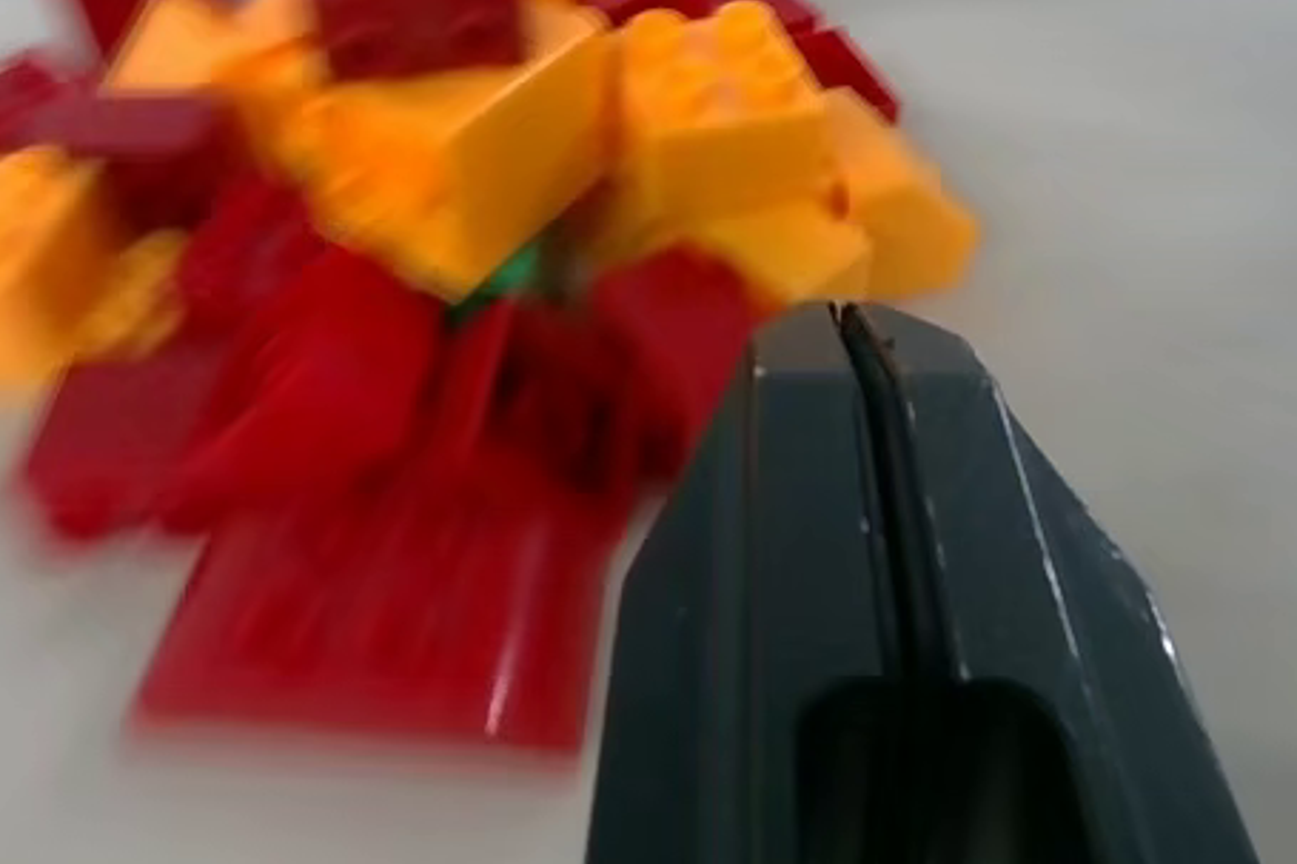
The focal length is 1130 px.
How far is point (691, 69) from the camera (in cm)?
18.9
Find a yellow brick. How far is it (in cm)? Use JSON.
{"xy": [887, 192], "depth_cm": 20.0}
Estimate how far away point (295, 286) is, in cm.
16.6
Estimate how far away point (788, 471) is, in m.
0.067
